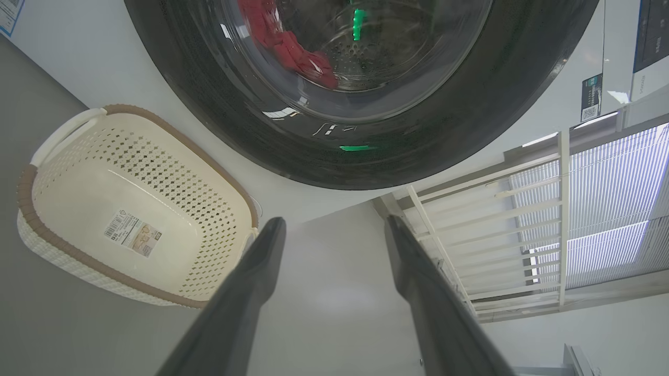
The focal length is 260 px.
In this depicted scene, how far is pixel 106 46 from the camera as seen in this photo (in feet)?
1.071

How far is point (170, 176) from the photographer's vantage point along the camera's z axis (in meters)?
0.447

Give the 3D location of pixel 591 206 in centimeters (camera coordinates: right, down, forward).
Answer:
(158.0, 14.3, 149.2)

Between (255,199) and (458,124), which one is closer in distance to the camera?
(458,124)

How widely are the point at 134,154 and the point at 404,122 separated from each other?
16.82 inches

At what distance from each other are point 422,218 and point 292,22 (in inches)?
62.54

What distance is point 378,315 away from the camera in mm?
1075

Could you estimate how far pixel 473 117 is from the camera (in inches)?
12.15

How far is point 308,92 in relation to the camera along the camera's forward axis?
0.383 meters

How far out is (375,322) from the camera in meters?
1.028

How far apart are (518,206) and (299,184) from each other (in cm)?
165.6

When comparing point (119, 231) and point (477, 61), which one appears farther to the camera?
point (119, 231)

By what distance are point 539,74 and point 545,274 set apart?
229.5 centimetres

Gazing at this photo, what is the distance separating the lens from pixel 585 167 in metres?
1.350

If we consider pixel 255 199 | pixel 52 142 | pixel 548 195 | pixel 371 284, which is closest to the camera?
pixel 52 142

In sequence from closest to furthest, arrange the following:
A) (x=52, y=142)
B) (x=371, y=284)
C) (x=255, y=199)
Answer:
(x=52, y=142)
(x=255, y=199)
(x=371, y=284)

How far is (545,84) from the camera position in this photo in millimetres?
273

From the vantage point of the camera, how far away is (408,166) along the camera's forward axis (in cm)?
36.1

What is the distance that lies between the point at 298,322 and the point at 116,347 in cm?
41.6

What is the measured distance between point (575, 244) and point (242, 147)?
7.415 ft

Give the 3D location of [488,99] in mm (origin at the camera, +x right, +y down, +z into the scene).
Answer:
(182, -99, 294)

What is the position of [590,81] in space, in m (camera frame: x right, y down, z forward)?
(0.325, -0.130, 0.304)

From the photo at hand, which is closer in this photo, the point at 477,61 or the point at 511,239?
the point at 477,61
